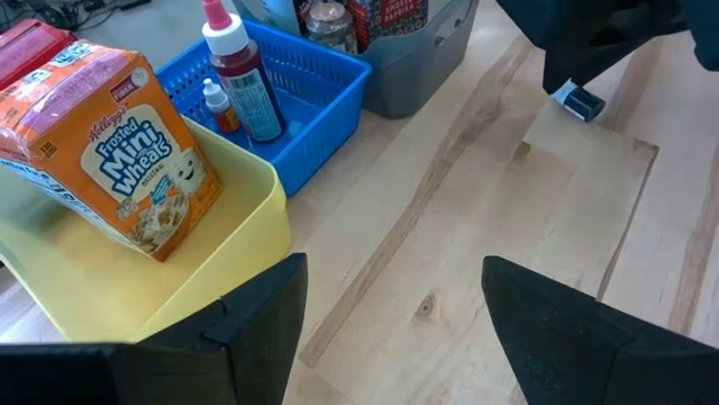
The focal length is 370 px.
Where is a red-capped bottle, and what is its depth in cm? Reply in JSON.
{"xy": [239, 77], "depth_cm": 25.5}
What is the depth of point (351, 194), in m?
0.273
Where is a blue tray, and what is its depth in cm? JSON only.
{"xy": [320, 83], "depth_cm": 30.2}
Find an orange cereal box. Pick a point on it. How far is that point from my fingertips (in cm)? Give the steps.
Where the fingertips would meet: pixel (396, 269), depth ≈ 11.0 cm
Orange cereal box: pixel (124, 163), depth ≈ 20.0 cm
Forward = object depth − fingertip depth = 20.0 − 11.0 = 9.0 cm
Right of the fingertips ≈ -14.2 cm
Down from the fingertips ≈ -4.2 cm
Distance = √(forward² + right² + down²) = √(9.0² + (-14.2)² + (-4.2)²) = 17.3 cm
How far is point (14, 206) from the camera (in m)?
0.272
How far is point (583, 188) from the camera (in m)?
0.255
